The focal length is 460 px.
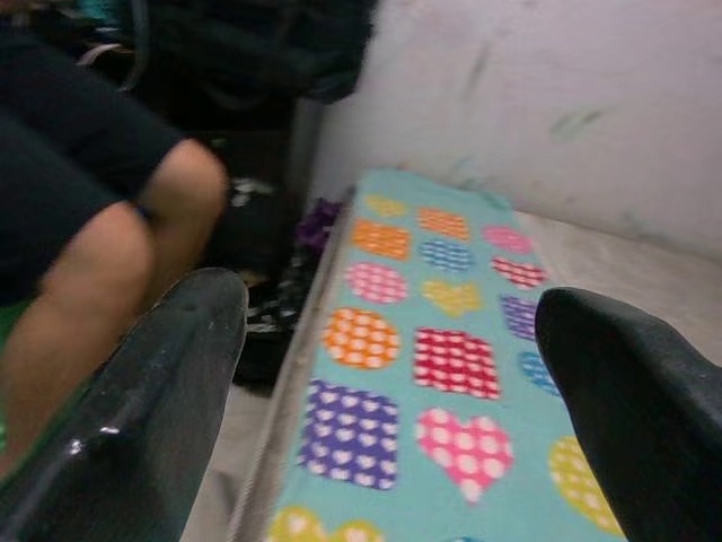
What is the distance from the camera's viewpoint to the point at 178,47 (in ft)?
2.933

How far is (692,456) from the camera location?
0.192 ft

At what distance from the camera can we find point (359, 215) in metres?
1.041

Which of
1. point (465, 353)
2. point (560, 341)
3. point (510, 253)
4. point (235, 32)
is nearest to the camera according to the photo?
point (560, 341)

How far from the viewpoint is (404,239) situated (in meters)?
0.998

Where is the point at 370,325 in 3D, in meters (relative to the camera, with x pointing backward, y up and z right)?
(-0.724, -0.085, 0.007)

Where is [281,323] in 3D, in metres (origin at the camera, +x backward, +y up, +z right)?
(-1.009, -0.113, -0.184)

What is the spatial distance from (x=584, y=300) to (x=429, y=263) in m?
0.856

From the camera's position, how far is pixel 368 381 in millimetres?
623

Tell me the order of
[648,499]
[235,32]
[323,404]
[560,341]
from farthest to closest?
[235,32], [323,404], [560,341], [648,499]

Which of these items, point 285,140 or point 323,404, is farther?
point 285,140

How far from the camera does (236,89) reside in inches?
36.44

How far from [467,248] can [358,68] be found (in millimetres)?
455

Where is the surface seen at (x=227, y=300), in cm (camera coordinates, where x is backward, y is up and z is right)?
(-8.6, -0.5, -2.6)

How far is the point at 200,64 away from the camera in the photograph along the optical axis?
0.905 m

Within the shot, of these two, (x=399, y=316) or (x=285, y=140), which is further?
(x=285, y=140)

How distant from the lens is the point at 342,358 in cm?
65.0

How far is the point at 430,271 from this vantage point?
35.87 inches

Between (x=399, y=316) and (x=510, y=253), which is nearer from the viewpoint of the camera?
(x=399, y=316)

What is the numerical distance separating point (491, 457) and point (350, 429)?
17.6 centimetres

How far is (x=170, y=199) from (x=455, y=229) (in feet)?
2.083

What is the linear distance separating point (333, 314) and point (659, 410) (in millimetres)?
671

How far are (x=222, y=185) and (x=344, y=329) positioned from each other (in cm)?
33.7
